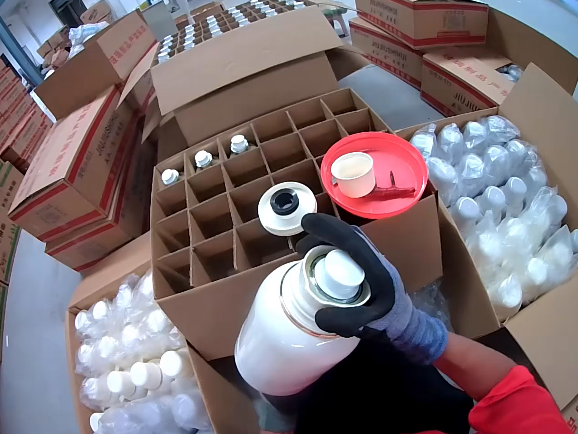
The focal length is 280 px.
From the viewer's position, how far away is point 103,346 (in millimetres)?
701

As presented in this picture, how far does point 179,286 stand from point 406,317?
2.112 ft

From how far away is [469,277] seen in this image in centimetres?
60.0

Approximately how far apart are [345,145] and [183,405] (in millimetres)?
759

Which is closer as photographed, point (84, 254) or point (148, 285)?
point (148, 285)

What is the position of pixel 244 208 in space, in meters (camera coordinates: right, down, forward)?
(-0.111, -0.023, 0.699)

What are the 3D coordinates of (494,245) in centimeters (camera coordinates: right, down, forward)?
(52.8, 6.6, 57.0)

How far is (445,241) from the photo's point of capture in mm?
687

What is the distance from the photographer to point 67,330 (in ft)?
2.517

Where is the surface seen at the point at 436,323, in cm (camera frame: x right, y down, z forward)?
(16.1, 11.3, 25.7)

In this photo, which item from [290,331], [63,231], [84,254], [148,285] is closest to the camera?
[290,331]

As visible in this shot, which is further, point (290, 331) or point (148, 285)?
point (148, 285)

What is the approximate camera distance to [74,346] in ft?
2.357

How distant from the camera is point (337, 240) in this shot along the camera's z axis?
0.785ft

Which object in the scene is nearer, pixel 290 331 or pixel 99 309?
pixel 290 331

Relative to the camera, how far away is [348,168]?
55.3cm

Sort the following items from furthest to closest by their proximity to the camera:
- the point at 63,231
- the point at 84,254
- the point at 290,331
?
the point at 84,254, the point at 63,231, the point at 290,331

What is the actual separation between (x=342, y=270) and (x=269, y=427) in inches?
11.51

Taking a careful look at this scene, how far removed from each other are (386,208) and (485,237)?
310 mm

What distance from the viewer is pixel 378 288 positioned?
23.0 centimetres

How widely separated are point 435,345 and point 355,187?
0.376m

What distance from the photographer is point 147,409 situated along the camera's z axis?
22.38 inches

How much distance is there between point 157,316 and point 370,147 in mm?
727
